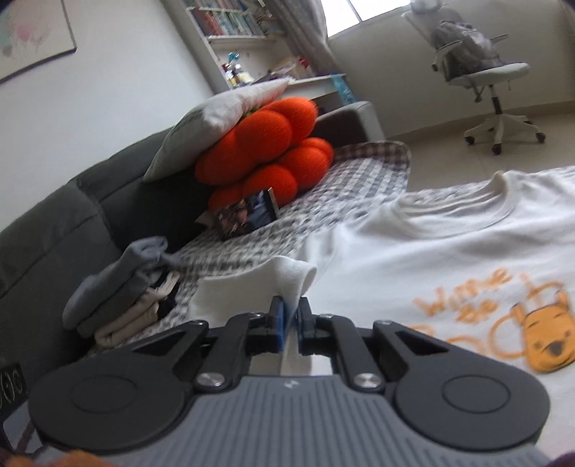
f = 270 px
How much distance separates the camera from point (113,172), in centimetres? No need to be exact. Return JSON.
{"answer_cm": 72}

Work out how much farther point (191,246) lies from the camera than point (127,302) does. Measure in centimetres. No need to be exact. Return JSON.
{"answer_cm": 27}

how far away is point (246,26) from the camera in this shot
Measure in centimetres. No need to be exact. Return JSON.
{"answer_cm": 144}

